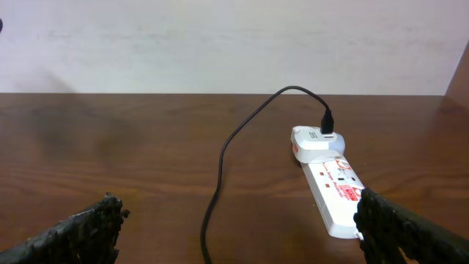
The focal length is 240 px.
**whats the distance to the charger at (x=220, y=163) from the gripper fingers
(Unit: centimetres) Answer in a sentence.**
The charger at (x=220, y=163) is 28 centimetres away.

**What forward advance puts the fingertips level with the socket at (x=333, y=188)? (Unit: centimetres) Tell me briefly.**
Estimated 17 centimetres.

**sideways move needed to align with the socket at (x=333, y=188)? (Unit: centimetres) Tell me briefly.**
13 centimetres right.

